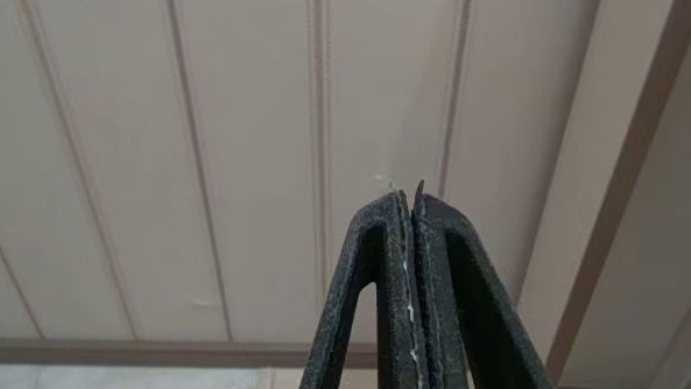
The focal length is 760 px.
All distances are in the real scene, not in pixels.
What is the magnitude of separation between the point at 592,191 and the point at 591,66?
0.112 metres

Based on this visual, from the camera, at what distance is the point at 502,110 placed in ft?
2.237

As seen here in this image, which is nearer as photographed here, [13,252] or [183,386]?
[13,252]

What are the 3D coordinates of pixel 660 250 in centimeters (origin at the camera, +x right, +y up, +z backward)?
(31.2, -5.7, -75.0)

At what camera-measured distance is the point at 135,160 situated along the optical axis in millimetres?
730

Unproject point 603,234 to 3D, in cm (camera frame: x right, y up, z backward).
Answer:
(17.8, -2.8, -52.5)

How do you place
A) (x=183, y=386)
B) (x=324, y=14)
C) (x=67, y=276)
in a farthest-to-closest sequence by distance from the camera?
(x=183, y=386) → (x=67, y=276) → (x=324, y=14)

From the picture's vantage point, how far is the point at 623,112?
477 mm

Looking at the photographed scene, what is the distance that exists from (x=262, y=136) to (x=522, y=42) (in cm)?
24.4

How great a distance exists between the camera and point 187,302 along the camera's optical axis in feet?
2.852

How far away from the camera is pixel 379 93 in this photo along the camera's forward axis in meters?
0.675

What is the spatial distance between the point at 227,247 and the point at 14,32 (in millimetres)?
296

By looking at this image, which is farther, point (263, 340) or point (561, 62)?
point (263, 340)

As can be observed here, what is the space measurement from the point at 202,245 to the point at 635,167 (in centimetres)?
47.2

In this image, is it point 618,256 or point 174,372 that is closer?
point 618,256

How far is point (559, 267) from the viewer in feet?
2.073

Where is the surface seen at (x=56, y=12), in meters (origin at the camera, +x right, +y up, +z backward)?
(-0.233, 0.147, -0.627)

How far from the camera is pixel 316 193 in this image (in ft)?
2.481

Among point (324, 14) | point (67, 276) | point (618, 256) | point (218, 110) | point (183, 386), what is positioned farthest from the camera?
point (183, 386)

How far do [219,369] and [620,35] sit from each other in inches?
24.80

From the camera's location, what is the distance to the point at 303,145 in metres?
0.715

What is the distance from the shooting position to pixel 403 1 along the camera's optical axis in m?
0.616

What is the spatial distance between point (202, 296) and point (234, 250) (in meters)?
0.088
